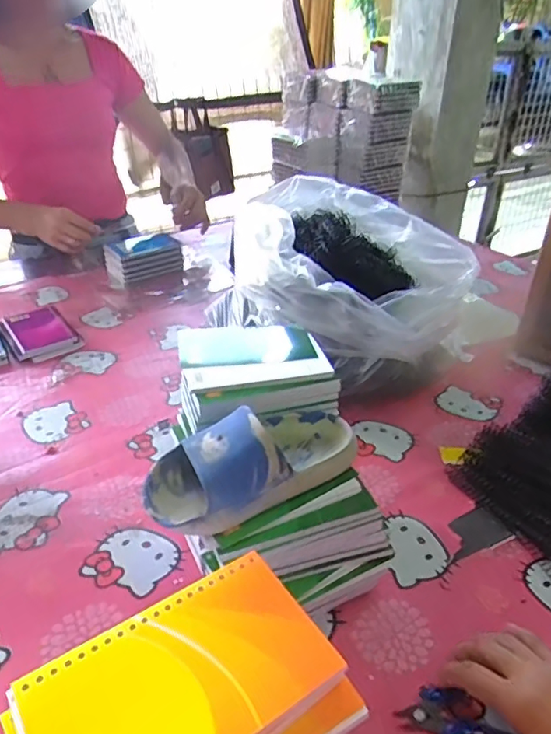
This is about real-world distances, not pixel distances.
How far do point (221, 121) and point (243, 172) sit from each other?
25.4 cm

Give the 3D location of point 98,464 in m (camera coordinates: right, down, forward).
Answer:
(-0.206, 0.114, 0.637)

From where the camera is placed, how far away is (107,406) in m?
0.734

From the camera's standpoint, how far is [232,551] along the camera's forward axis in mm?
402

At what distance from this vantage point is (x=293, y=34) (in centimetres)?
219.8

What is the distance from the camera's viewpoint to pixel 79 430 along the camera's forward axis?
69.3 centimetres

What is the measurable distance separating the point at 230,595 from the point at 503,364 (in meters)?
0.685

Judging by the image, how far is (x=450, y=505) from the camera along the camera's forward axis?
0.587 meters

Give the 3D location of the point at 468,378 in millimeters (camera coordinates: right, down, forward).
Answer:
(278, 16, 792)

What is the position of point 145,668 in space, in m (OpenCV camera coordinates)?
(-0.060, 0.139, 0.253)

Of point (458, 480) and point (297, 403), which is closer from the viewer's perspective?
point (297, 403)

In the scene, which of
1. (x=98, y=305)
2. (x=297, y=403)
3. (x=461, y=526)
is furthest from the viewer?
(x=98, y=305)

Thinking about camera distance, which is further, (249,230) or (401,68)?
(401,68)

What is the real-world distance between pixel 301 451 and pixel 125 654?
23.4 cm

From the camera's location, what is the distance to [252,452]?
1.324ft

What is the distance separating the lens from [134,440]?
67.2cm

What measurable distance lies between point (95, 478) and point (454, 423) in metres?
0.450

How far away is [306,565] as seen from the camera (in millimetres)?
432

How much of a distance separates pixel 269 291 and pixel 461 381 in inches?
12.54

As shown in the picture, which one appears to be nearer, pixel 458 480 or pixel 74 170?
pixel 458 480

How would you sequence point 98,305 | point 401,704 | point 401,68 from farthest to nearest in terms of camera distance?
point 401,68, point 98,305, point 401,704

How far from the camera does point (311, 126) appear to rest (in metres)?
1.295

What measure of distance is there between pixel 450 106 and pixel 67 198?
1.661m
